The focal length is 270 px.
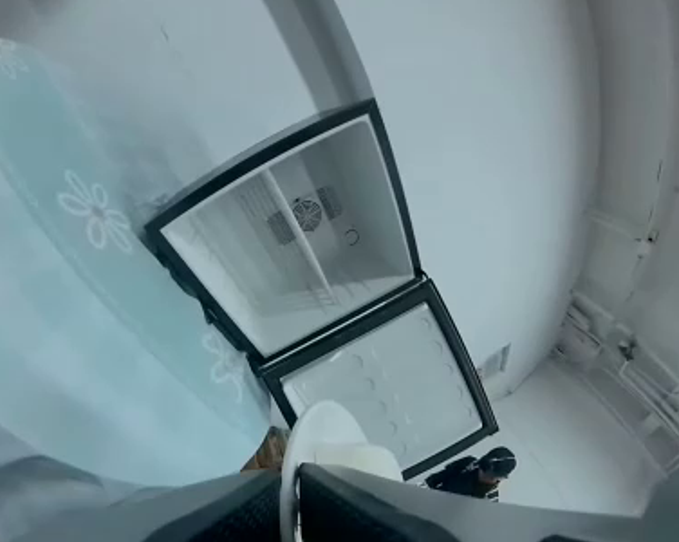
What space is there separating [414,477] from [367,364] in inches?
13.61

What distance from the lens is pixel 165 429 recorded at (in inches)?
9.07

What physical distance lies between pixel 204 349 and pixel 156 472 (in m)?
0.26

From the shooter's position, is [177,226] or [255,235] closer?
[177,226]

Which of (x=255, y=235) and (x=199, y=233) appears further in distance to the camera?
(x=255, y=235)

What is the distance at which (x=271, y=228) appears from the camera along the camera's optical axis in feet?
2.28

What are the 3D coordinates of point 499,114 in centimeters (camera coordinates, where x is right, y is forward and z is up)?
(71.3, 111.8, 71.0)

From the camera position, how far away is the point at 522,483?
6.181ft

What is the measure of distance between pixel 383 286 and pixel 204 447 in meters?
0.50

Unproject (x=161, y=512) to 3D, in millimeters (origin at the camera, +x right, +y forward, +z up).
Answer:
(-47, 46, -64)

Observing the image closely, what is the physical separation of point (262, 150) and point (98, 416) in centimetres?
42.6

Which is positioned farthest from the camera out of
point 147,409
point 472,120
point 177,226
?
point 472,120

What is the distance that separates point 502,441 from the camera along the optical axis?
2269 mm

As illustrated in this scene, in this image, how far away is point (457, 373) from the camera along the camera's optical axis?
0.59 meters

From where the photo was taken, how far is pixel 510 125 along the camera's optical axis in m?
1.16

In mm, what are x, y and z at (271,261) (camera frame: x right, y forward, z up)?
(-182, 730, 30)

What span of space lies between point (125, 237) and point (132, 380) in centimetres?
25.4

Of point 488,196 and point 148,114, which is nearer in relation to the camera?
point 148,114

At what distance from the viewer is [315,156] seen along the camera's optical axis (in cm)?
65.9

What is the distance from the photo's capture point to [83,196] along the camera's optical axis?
0.979 feet

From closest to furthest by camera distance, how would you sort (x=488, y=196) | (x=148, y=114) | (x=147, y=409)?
(x=147, y=409) < (x=148, y=114) < (x=488, y=196)

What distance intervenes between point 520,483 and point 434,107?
301.1 centimetres

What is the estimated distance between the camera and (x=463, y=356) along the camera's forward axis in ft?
1.94
